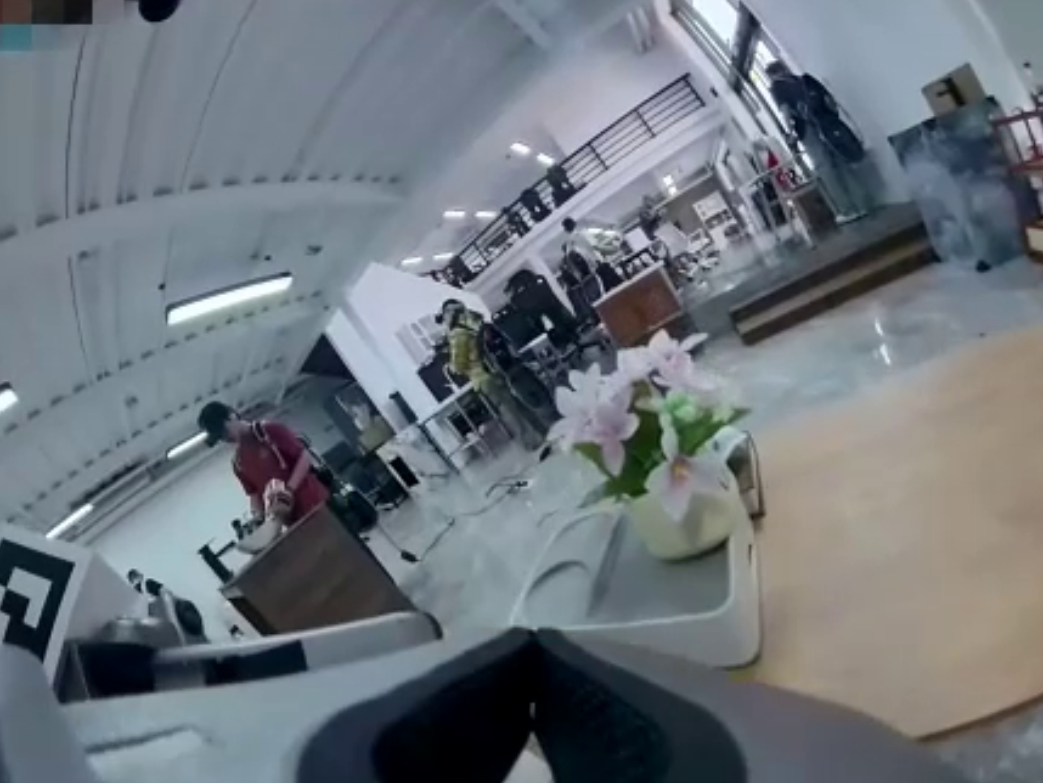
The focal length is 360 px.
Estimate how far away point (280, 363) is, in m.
4.177
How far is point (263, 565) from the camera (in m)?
1.119
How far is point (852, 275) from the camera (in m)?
1.836
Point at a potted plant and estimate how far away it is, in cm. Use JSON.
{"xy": [655, 426], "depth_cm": 30.4}
